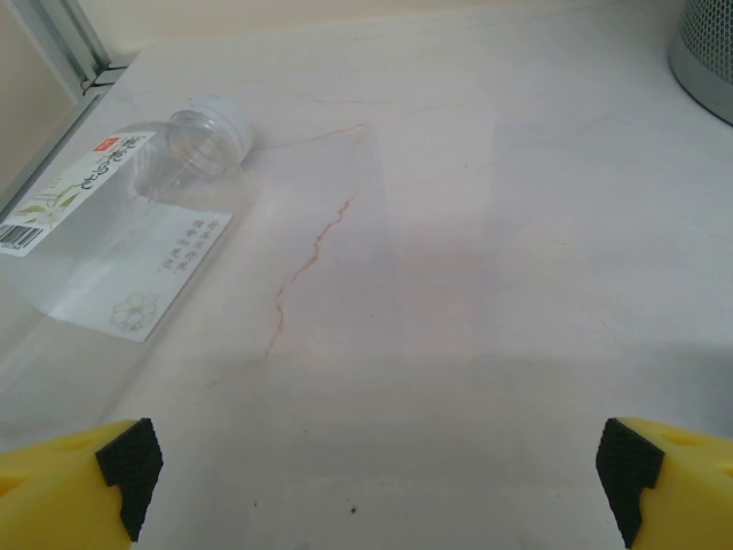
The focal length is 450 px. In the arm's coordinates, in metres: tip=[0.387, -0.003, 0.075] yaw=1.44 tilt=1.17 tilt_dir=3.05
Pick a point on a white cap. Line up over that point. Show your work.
White cap: pixel (212, 105)
Spot straight below the gripper: (394, 516)
Error right in the image ≈ -0.081 m
Error up in the image ≈ 0.182 m
Image right, in the arm's axes = (cos(yaw), sin(yaw)) = (cos(1.44), sin(1.44)) = (0.130, 0.991)
Image up, in the arm's axes = (-sin(yaw), cos(yaw)) = (-0.991, 0.130)
Move = error right × image right + error up × image up = -0.081 × (0.130, 0.991) + 0.182 × (-0.991, 0.130) = (-0.191, -0.057) m
New position = tip + move = (0.387, -0.003) + (-0.191, -0.057) = (0.196, -0.060) m
Distance to move = √((-0.191)² + (-0.057)²) = 0.199 m
Lined up already (within 0.02 m)? 0.199 ≥ 0.02, so no
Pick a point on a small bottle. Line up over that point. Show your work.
Small bottle: pixel (110, 234)
Spot straight below the gripper: (394, 516)
Error right in the image ≈ -0.144 m
Error up in the image ≈ 0.139 m
Image right, in the arm's axes = (cos(yaw), sin(yaw)) = (cos(1.44), sin(1.44)) = (0.130, 0.991)
Image up, in the arm's axes = (-sin(yaw), cos(yaw)) = (-0.991, 0.130)
Move = error right × image right + error up × image up = -0.144 × (0.130, 0.991) + 0.139 × (-0.991, 0.130) = (-0.156, -0.125) m
New position = tip + move = (0.387, -0.003) + (-0.156, -0.125) = (0.231, -0.128) m
Distance to move = √((-0.156)² + (-0.125)²) = 0.200 m
Lined up already (within 0.02 m)? 0.200 ≥ 0.02, so no
